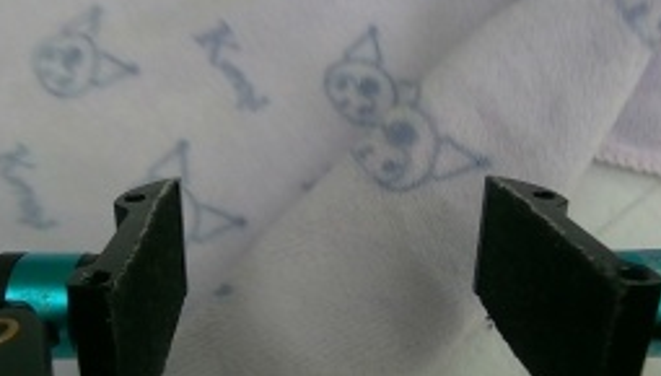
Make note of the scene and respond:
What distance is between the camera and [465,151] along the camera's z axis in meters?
0.12

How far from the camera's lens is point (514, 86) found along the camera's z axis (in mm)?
129

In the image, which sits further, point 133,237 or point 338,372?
point 338,372

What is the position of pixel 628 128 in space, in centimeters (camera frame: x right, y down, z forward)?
(7.3, -1.5, 14.7)

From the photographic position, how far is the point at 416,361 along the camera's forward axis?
0.413ft

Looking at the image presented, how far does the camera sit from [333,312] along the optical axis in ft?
0.41

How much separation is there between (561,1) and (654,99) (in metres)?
0.03

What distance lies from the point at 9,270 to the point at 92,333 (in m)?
0.02

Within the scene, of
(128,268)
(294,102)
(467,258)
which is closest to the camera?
(128,268)

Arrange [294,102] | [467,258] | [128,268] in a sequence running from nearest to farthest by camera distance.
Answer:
[128,268]
[467,258]
[294,102]

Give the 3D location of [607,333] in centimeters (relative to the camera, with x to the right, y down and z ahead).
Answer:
(3.3, 1.8, 7.1)

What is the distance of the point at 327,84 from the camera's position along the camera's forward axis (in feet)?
0.48

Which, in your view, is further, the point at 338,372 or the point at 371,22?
the point at 371,22

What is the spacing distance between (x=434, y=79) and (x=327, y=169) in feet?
0.11

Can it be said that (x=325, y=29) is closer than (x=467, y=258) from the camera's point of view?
No

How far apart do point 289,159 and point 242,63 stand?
3.0 cm

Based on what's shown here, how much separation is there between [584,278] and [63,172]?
0.385 feet

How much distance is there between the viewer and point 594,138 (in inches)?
5.48

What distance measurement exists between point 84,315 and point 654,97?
144 mm

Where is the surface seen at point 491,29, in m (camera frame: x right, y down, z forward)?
(0.038, -0.038, 0.140)

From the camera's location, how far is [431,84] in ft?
0.42

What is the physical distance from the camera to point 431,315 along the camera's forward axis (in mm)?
129

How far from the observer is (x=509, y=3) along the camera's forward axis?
152 millimetres
